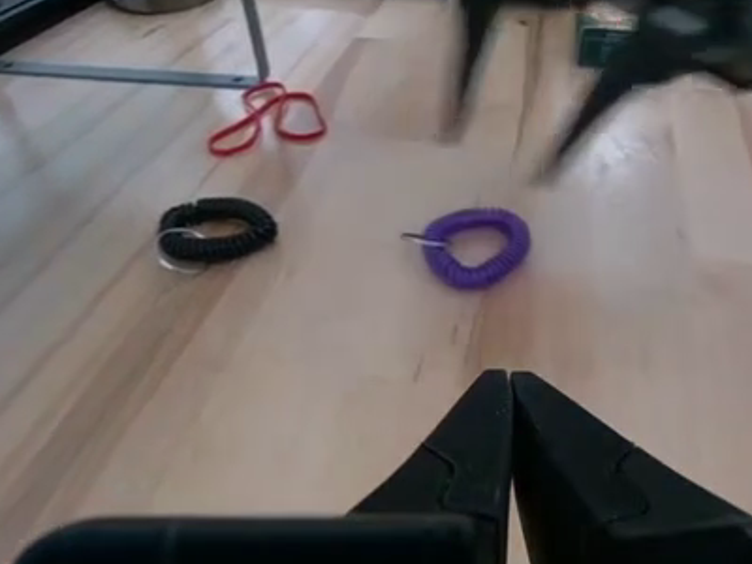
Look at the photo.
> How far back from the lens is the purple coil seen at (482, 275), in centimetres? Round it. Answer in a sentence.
From where the picture was taken, the purple coil seen at (482, 275) is about 27 centimetres away.
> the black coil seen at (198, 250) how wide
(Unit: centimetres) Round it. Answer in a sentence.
The black coil seen at (198, 250) is approximately 5 centimetres in width.
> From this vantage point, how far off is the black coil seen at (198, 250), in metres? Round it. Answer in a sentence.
Seen from the camera, the black coil seen at (198, 250) lies at a depth of 0.27 metres.
